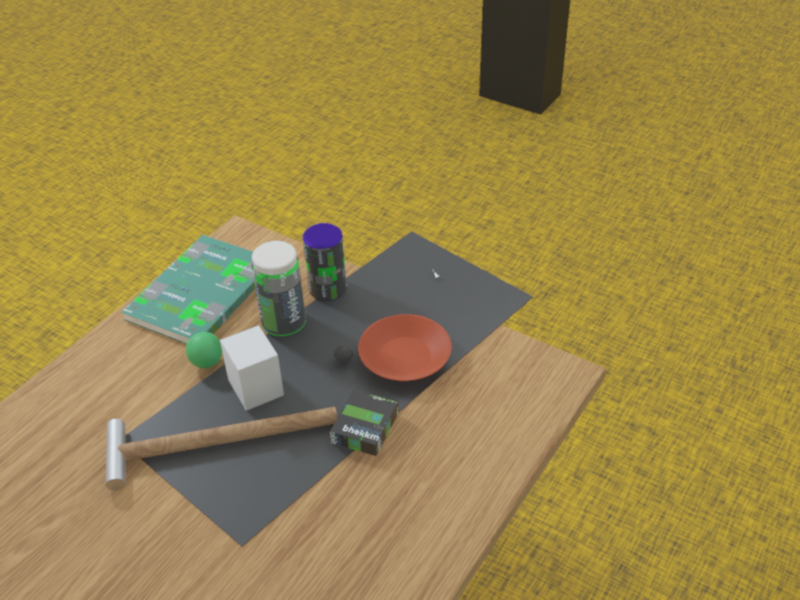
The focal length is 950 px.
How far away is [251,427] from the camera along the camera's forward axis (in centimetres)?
138.5

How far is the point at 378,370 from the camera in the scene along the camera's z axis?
57.98 inches

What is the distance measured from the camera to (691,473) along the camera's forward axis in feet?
6.94

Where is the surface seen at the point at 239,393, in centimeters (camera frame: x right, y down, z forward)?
(-24.2, 14.1, 144.0)

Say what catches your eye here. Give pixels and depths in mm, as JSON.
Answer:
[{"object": "ball", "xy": [204, 350], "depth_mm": 1470}, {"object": "jar", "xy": [278, 288], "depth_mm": 1481}]

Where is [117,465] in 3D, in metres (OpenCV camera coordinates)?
(-0.396, 0.232, 1.338)

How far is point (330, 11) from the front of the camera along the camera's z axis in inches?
151.06

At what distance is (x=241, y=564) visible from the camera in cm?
124.8

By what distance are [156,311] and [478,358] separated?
21.20 inches

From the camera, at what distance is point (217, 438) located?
1.38 meters

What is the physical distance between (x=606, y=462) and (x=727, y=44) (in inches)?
81.69

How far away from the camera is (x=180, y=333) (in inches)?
60.83

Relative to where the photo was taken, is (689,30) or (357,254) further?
(689,30)

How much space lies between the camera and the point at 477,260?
2.67 metres

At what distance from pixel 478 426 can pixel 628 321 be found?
1.18 metres

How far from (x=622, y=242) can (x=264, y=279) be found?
1.51m

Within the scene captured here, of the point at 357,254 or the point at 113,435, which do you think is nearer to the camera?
the point at 113,435

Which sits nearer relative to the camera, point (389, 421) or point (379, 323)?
point (389, 421)
